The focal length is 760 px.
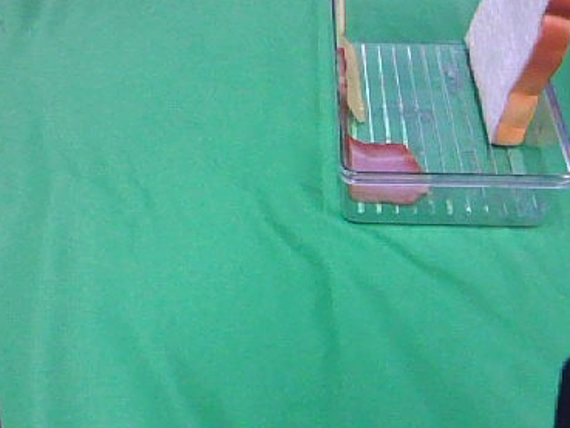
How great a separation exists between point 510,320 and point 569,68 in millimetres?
230

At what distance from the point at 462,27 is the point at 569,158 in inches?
6.74

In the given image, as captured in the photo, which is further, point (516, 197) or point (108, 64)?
point (108, 64)

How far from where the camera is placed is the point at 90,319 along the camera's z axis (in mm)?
413

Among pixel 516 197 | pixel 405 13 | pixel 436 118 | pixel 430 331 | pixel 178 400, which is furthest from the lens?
pixel 405 13

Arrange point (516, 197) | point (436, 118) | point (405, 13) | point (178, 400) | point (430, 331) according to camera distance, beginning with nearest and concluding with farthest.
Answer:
1. point (178, 400)
2. point (430, 331)
3. point (516, 197)
4. point (436, 118)
5. point (405, 13)

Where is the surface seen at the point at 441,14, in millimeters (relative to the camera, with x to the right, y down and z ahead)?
(115, -147, 566)

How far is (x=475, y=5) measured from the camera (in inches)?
21.90

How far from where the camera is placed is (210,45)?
56.5 centimetres

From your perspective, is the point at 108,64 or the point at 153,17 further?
the point at 153,17

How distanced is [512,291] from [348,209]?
106 mm

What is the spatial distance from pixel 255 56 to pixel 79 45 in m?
0.130

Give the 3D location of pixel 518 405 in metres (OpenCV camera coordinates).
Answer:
(0.118, 0.097, 0.390)

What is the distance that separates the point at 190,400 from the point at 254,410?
0.107 ft

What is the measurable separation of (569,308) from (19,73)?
15.47 inches

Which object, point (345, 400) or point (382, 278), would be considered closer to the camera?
point (345, 400)

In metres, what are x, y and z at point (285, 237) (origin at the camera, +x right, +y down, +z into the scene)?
(0.000, 0.014, 0.454)

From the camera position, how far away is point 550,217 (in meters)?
0.470

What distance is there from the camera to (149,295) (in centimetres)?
42.4

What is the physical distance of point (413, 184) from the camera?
17.37 inches

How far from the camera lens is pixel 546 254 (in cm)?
45.2

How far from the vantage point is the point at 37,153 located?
0.489 meters

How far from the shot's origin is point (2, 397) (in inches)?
15.07
